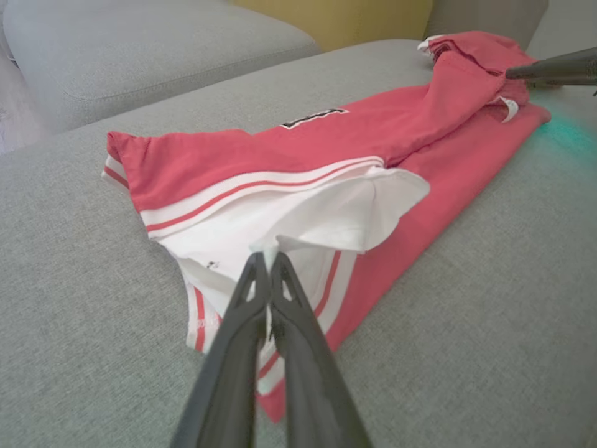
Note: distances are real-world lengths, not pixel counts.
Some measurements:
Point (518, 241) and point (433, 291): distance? ~0.090 meters.
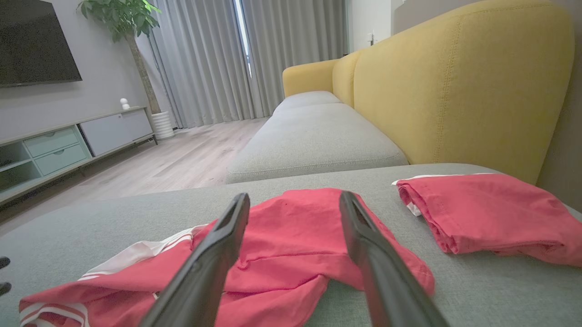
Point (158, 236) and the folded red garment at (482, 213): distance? ~0.406 meters.
